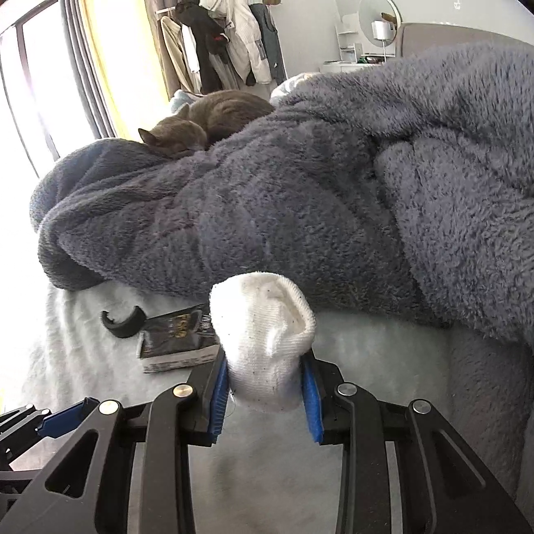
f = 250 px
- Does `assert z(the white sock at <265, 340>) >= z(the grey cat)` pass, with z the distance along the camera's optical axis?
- no
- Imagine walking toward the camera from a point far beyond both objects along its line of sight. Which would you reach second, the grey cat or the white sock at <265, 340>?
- the white sock
